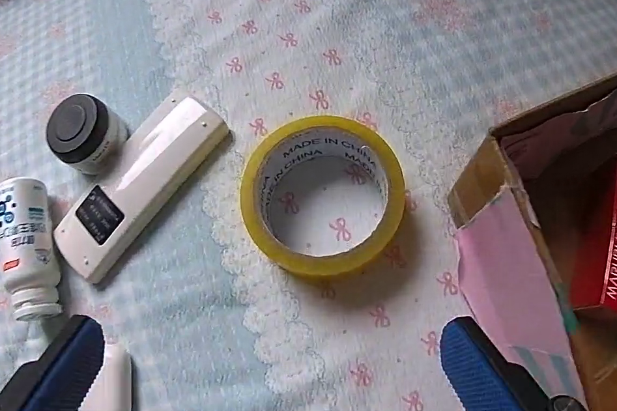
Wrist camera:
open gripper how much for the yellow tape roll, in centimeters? 9.3 centimeters
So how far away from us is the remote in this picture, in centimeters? 27.7 centimeters
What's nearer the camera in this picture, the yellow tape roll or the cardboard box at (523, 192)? the cardboard box
